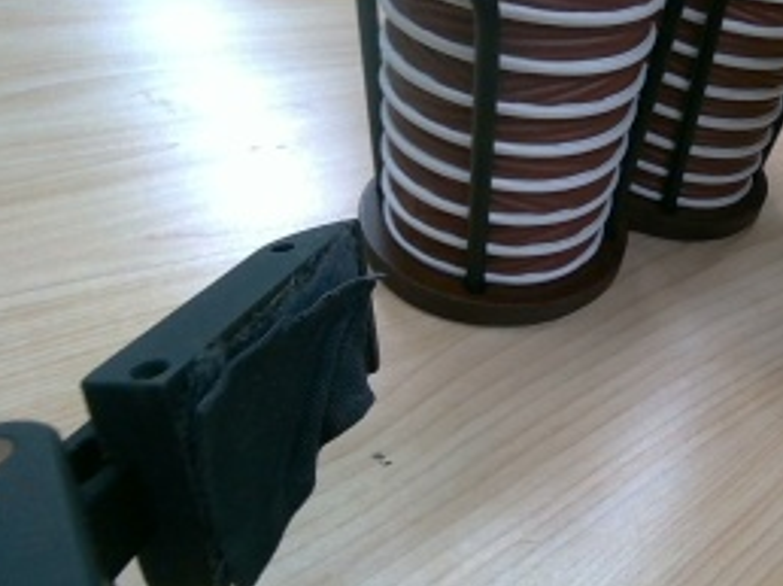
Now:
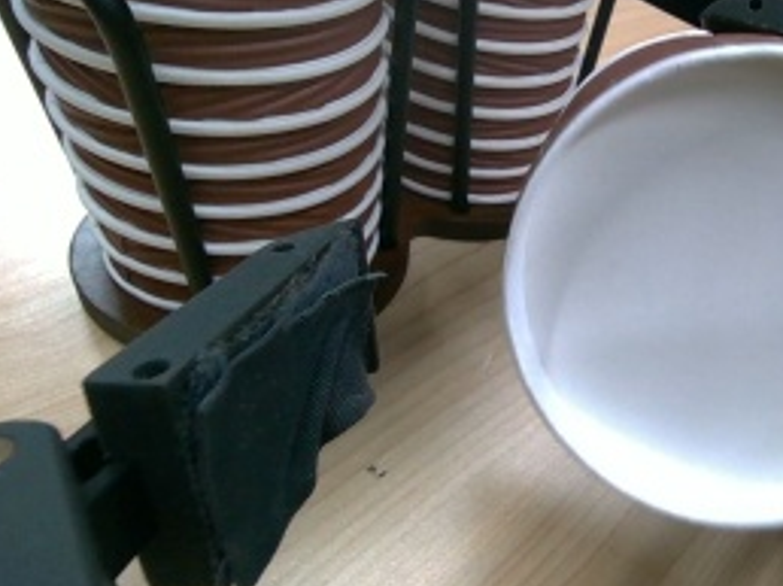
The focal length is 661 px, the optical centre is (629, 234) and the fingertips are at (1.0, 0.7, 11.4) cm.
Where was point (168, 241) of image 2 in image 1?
[460, 208]
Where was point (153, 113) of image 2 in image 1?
[488, 95]
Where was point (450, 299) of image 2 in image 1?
[661, 289]
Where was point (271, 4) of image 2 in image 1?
[592, 6]
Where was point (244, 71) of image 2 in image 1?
[557, 62]
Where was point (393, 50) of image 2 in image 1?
[651, 57]
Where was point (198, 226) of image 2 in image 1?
[488, 196]
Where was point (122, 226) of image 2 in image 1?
[420, 189]
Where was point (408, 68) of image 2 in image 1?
[661, 74]
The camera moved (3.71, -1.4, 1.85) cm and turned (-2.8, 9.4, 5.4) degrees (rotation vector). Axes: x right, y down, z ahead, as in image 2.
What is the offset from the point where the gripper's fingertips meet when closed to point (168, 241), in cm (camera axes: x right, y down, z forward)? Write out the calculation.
Same point in image 1: (460, 208)
Lens distortion: small
Without the rotation = (460, 208) rotated by (2.8, -9.4, -5.4) degrees = (334, 195)
Shift in x = 334 - 168 = 166 px
Pixels from centre = 334 - 629 = -295 px
Depth = (focal length * move right - pixels from centre * move ahead) / shift = (661 * 3.71 - (-295) * 1.85) / 166 = (2452.31 - (-545.75)) / 166 = 2998.06 / 166 = 18.1 cm
Right of the camera: about -12.8 cm
Down from the camera: about 0.2 cm
From the fingertips = (right, down, depth) - fingertips = (-12.8, 0.2, 18.1) - (1.0, 0.7, 11.4) = (-13.8, -0.5, 6.7) cm
Would closing now pinch that exact spot? no
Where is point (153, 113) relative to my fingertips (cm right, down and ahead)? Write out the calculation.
Same point in image 1: (488, 95)
Lens distortion: small
Without the rotation = (488, 95) rotated by (2.8, -9.4, -5.4) degrees = (352, 73)
Shift in x = 352 - 153 = 199 px
Pixels from centre = 352 - 629 = -277 px
Depth = (focal length * move right - pixels from centre * move ahead) / shift = (661 * 3.71 - (-277) * 1.85) / 199 = (2452.31 - (-512.45)) / 199 = 2964.76 / 199 = 14.9 cm
Right of the camera: about -10.9 cm
Down from the camera: about -2.7 cm
From the fingertips = (right, down, depth) - fingertips = (-10.9, -2.7, 14.9) - (1.0, 0.7, 11.4) = (-11.9, -3.4, 3.5) cm
Would closing now pinch that exact spot? no
